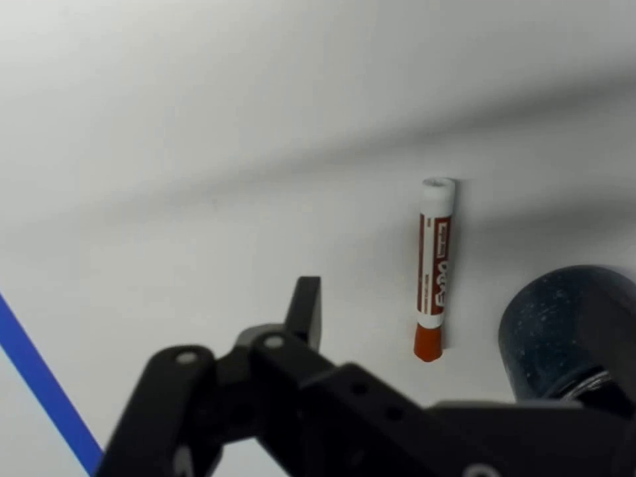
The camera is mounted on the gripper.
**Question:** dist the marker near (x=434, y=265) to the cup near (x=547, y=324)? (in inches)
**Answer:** Estimated: 2.7 inches.

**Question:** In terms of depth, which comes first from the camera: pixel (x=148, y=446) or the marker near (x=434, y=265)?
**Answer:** The nearer one is pixel (x=148, y=446).

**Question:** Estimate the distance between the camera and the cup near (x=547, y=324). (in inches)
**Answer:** Looks like 9.8 inches.

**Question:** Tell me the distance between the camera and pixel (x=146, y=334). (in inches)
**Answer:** Looks like 13.4 inches.

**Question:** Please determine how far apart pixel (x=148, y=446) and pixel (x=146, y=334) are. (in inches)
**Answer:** About 10.6 inches apart.

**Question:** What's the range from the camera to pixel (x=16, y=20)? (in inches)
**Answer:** The camera is 10.2 inches from pixel (x=16, y=20).

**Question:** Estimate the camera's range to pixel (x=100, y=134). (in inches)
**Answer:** Looks like 11.1 inches.

